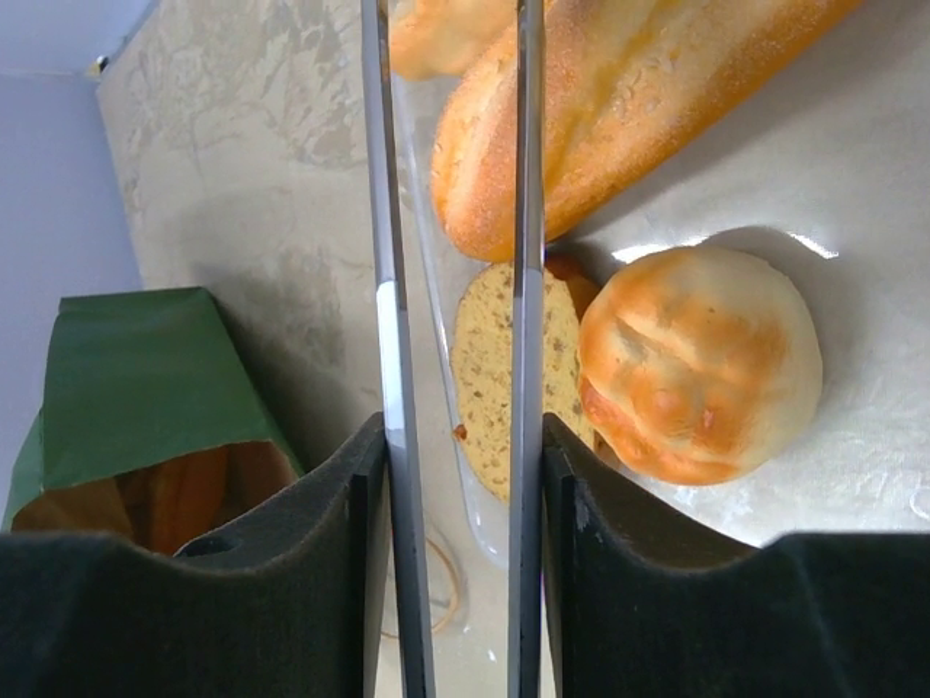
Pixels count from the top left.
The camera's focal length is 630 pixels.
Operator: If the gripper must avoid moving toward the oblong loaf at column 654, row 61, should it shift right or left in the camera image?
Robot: left
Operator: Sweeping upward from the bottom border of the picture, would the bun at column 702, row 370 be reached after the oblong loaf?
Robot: no
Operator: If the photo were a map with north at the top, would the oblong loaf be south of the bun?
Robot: no
